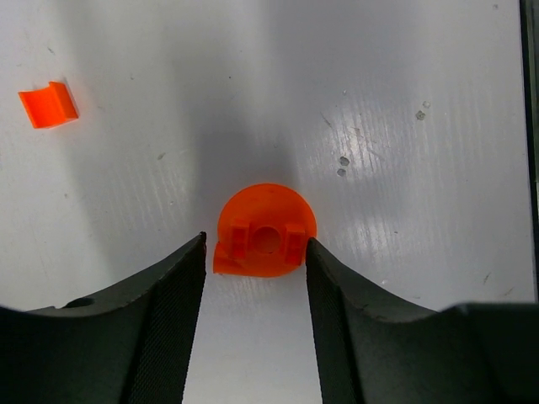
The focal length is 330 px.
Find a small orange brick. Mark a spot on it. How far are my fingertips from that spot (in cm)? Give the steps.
Where the fingertips would meet: pixel (255, 243), depth ≈ 14.9 cm
Small orange brick: pixel (49, 107), depth ≈ 14.3 cm
Forward = object depth - fingertip depth = 14.3 - 14.9 = -0.6 cm
Right of the fingertips ≈ -9.0 cm
Down from the fingertips ≈ -6.0 cm
Total distance = sqrt(forward^2 + right^2 + down^2) = sqrt((-0.6)^2 + (-9.0)^2 + (-6.0)^2) = 10.8 cm
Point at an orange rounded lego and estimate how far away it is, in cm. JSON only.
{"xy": [265, 230], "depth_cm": 14.9}
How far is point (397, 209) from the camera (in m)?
0.156
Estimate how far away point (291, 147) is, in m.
0.150
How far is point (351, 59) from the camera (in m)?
0.141
